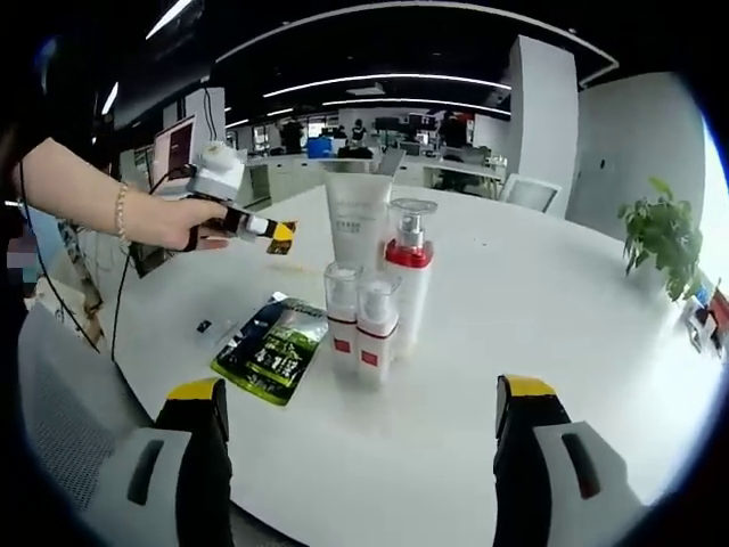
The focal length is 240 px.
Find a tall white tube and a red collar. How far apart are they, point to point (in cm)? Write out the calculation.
Tall white tube: pixel (358, 219), depth ≈ 20.7 cm
Red collar: pixel (408, 255), depth ≈ 19.6 cm
Gap across the image ≈ 5.3 cm
Depth gap = 20.7 − 19.6 = 1.1 cm
Distance = √(gap across the image² + depth gap²) = √(5.3² + 1.1²) = 5.4 cm
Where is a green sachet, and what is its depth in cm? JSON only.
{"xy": [273, 349], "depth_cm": 26.5}
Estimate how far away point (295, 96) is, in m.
4.020
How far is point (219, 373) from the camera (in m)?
0.229
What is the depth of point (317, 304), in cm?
34.4
